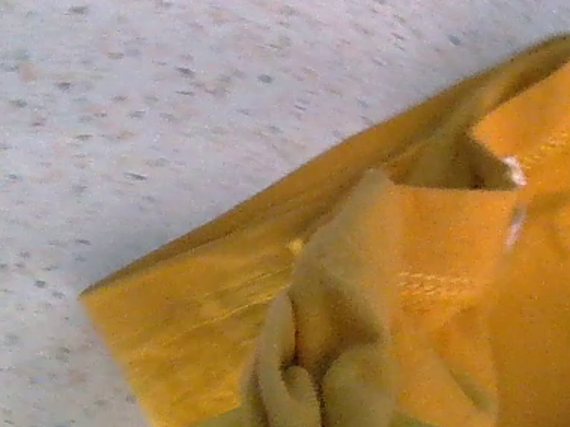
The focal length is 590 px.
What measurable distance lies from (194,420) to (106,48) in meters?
0.11

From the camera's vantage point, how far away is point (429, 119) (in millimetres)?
198

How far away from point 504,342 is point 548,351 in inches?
0.61

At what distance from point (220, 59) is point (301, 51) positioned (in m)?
0.03

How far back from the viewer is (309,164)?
19.2 cm

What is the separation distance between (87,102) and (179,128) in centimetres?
2.7

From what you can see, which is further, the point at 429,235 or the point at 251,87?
the point at 251,87

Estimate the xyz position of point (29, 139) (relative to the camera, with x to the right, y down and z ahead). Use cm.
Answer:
(-7.3, -2.1, 17.0)

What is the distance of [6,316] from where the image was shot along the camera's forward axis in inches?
6.46

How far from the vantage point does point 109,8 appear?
0.18 metres

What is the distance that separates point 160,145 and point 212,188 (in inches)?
0.81

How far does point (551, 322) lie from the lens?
190 millimetres

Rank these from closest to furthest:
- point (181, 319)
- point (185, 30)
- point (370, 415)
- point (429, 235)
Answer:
point (370, 415) → point (429, 235) → point (181, 319) → point (185, 30)

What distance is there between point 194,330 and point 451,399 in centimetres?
7.1

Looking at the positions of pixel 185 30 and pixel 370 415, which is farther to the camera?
pixel 185 30

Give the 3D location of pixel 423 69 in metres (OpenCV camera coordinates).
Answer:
(0.050, -0.051, 0.207)

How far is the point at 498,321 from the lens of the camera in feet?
0.62

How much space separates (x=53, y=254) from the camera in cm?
16.9

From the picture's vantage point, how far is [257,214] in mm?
181

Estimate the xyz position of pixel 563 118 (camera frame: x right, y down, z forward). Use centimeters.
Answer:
(8.4, -2.9, 17.3)

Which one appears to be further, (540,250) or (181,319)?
(540,250)

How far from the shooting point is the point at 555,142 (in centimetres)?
17.8

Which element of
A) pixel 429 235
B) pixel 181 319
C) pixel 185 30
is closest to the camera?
pixel 429 235
